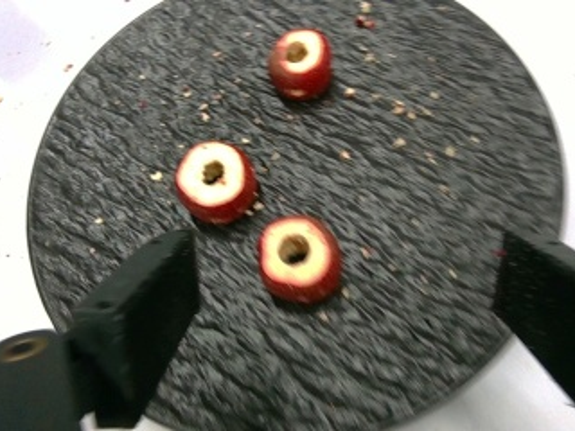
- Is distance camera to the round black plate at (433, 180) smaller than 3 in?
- No.
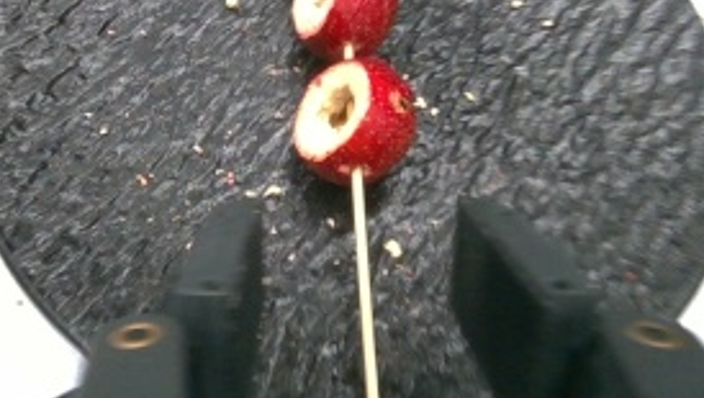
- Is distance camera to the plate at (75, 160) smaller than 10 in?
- Yes.
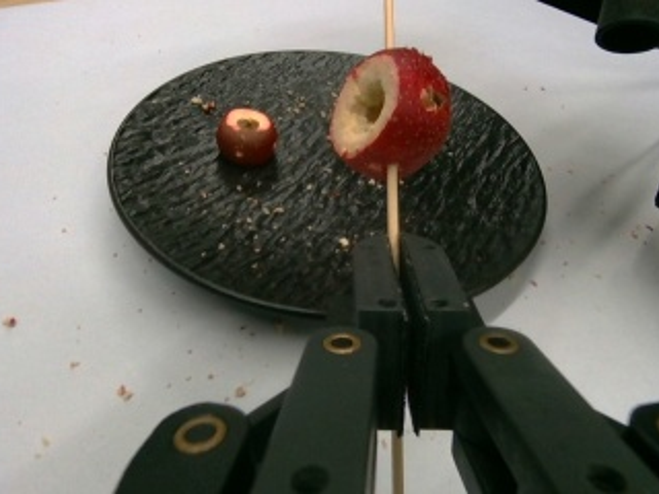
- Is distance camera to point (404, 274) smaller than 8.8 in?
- Yes.
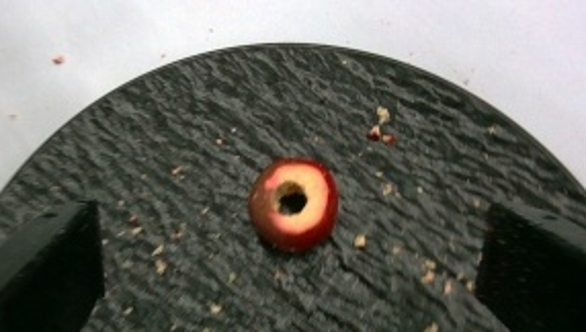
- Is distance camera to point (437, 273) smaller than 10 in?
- Yes.
